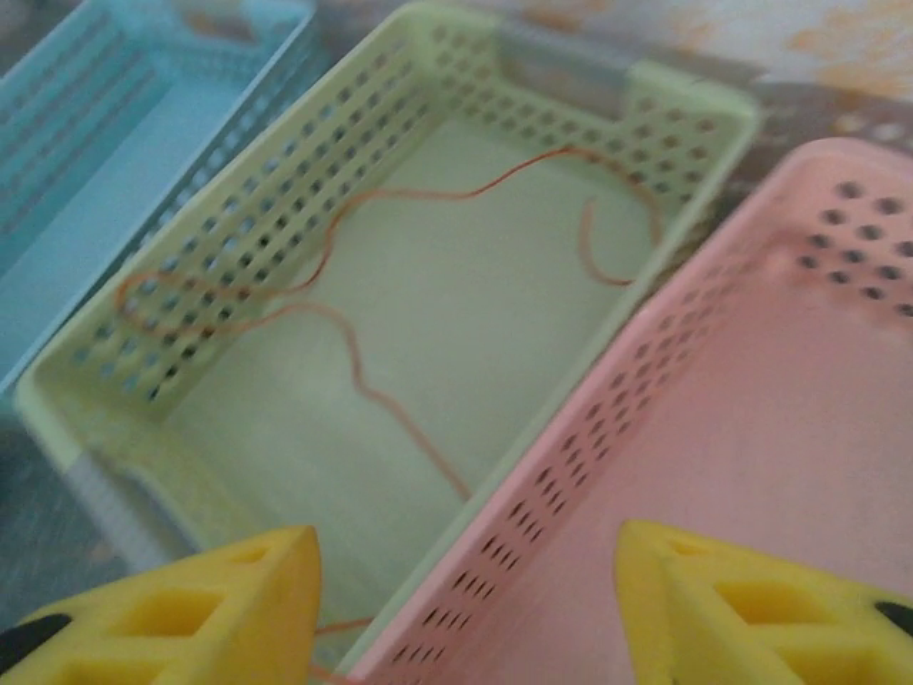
**Question:** With depth held fixed, what translation aligns the gripper with the green basket at (x=671, y=99)? Use centimeters.
**Answer:** 9.2 cm right / 6.0 cm up

**Question:** Which side of the fingers is the pink basket at (x=799, y=186) on, and how far over? Use centimeters.
**Answer:** 13.8 cm right

**Question:** Which one, up or down in the camera frame, makes the tool point straight at the pink basket at (x=799, y=186)?
**Answer:** up

**Question:** What's the depth to the green basket at (x=671, y=99)? Use centimeters.
**Answer:** 24.6 cm

